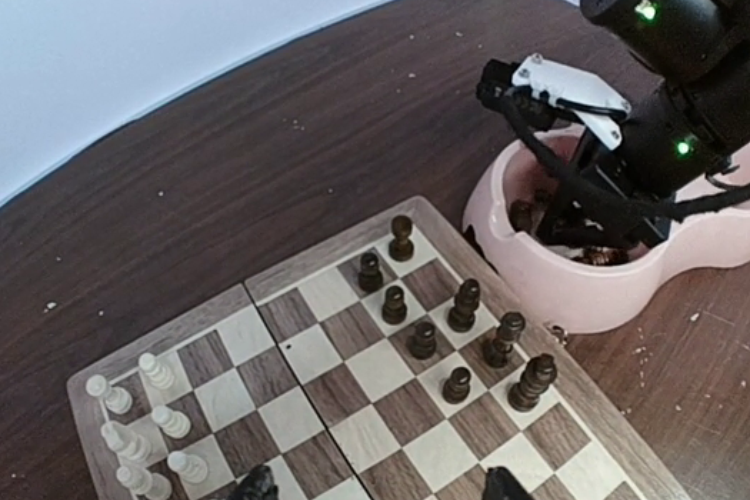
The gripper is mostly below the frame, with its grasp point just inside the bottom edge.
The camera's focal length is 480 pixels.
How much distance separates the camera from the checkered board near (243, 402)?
26.1 cm.
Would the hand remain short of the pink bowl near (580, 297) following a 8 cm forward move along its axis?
Yes.
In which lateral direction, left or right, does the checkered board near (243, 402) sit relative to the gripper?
Left.
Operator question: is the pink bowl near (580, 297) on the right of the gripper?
Yes.
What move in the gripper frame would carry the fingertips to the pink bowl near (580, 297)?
12.8 cm right, 6.4 cm down, 18.4 cm forward.
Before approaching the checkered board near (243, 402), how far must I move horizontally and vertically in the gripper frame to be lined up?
7.9 cm left, 10.6 cm down.
